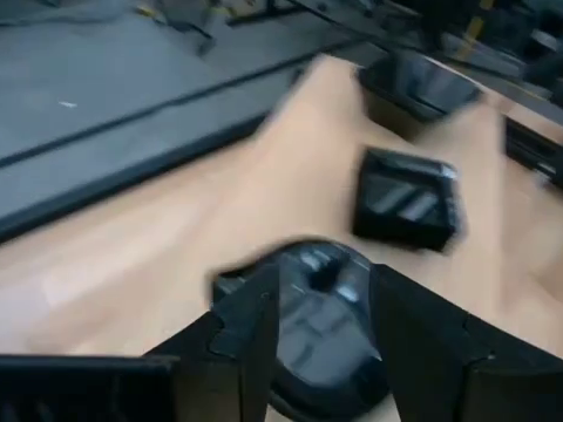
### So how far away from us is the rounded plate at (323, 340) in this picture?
roughly 17.5 cm

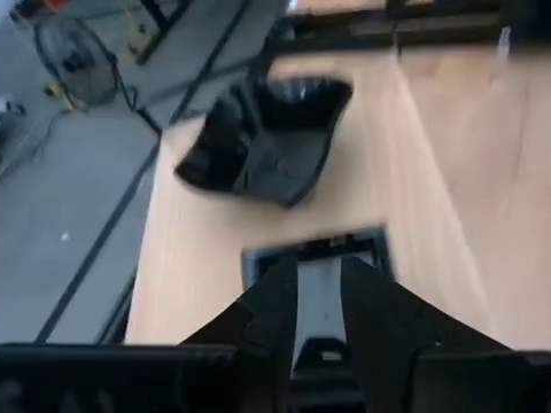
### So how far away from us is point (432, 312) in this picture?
roughly 6.9 cm

